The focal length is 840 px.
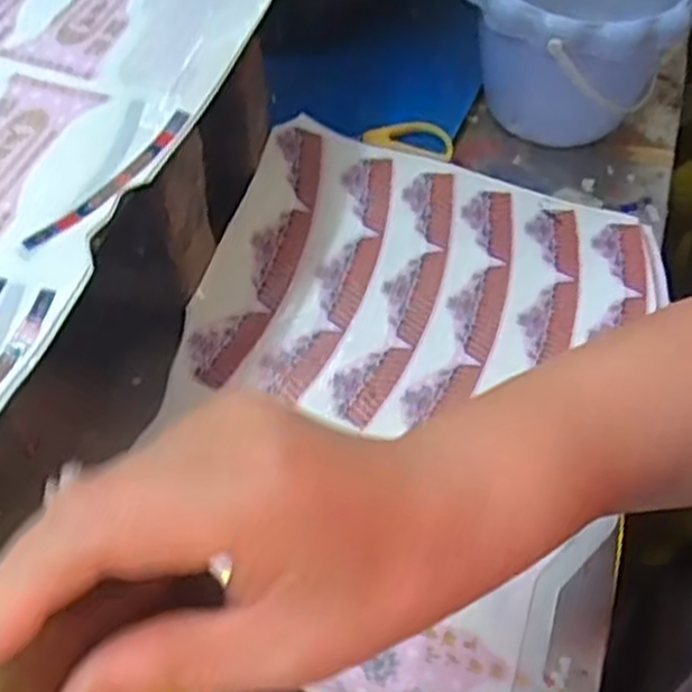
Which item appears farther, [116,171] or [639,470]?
[116,171]

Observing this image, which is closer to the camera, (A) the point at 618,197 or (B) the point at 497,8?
(B) the point at 497,8

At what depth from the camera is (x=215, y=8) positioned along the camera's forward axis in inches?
18.84

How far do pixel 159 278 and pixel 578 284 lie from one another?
0.268 metres

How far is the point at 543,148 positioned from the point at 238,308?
0.268m

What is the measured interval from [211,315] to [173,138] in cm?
13.3

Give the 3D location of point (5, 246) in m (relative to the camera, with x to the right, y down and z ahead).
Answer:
(-0.149, -0.043, 0.384)

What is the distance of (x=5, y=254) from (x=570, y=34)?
0.357 meters

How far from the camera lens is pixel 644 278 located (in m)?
0.550

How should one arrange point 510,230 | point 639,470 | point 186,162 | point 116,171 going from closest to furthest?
point 639,470, point 116,171, point 186,162, point 510,230

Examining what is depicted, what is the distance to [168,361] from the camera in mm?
509

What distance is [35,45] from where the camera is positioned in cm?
46.7

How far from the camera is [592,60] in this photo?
0.532 m

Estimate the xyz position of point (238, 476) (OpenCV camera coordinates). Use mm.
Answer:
(-25, 30, 194)

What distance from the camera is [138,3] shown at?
1.584ft

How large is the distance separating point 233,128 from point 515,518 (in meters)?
0.357

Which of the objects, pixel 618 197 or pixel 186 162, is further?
pixel 618 197

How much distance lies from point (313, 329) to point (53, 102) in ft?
0.617

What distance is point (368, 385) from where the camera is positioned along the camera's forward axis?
19.46 inches

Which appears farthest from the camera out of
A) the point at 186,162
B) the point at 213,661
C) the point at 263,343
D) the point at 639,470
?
the point at 263,343

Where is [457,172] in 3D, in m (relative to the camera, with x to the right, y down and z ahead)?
(0.079, -0.121, 0.594)

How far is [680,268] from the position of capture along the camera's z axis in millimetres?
1205

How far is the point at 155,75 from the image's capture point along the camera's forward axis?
1.484ft
